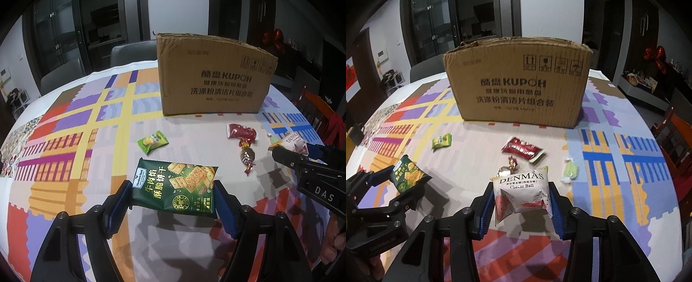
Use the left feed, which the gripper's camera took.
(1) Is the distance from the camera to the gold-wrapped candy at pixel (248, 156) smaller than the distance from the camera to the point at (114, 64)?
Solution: yes
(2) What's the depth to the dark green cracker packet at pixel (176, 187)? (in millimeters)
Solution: 110 mm
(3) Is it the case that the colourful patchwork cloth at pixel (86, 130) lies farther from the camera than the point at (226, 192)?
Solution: yes
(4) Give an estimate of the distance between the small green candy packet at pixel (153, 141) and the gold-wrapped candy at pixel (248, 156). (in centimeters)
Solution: 14.9 cm
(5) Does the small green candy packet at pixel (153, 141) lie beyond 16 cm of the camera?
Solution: yes
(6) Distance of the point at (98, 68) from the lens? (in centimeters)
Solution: 254.6 cm
